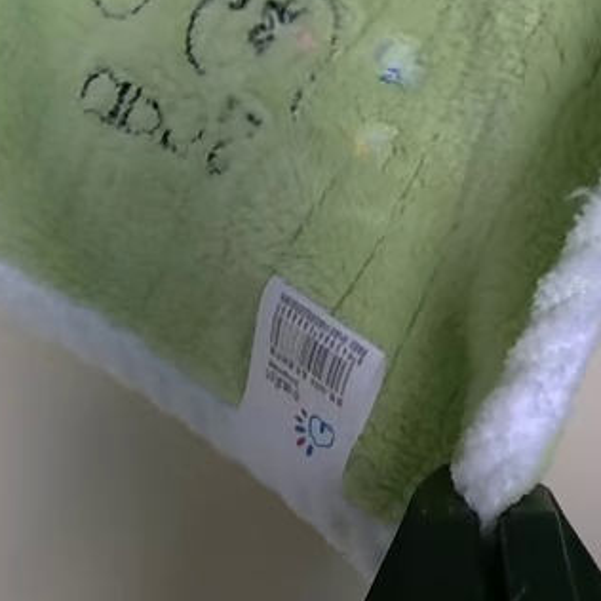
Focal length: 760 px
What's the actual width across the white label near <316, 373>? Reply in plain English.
roughly 2.6 cm

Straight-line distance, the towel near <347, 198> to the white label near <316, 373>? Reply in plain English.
Just about 3.5 cm.

